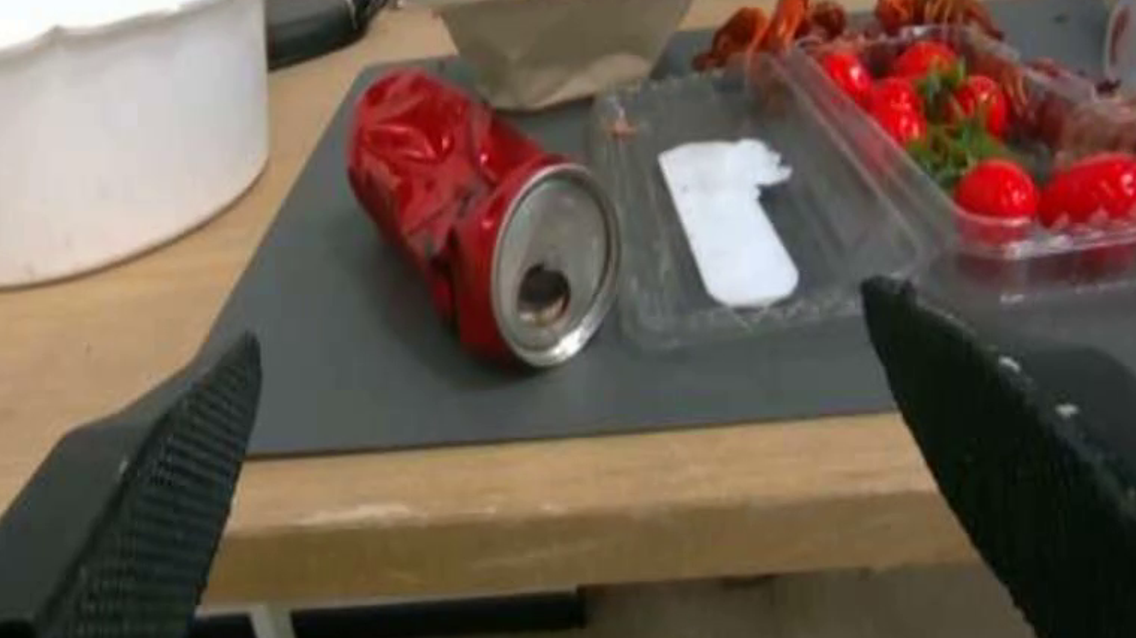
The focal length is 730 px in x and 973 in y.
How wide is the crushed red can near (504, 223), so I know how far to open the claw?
Approx. 6cm
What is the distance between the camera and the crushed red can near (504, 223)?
Approx. 23cm
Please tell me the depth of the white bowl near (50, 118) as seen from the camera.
Approx. 32cm
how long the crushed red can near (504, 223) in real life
Approx. 14cm
